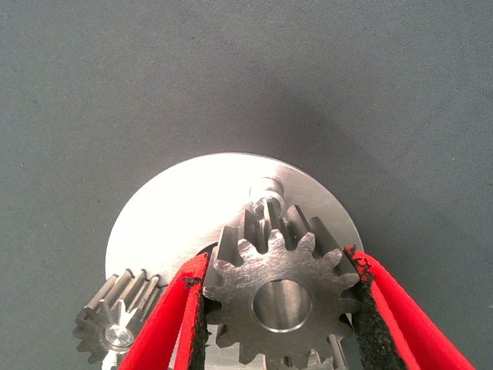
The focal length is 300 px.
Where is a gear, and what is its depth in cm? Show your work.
Position in the image: (280, 279)
Opposite edges: (209, 269), (359, 307)
Apparent size = sqrt((359 - 209)**2 + (307 - 269)**2) = 155 px
True size ~ 4.0 cm
Depth = focal length * true size / apparent size = 300 * 4.0 / 155 = 7.7 cm
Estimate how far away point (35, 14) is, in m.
0.129
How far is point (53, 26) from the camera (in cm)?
13.1
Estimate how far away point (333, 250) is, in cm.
7.3
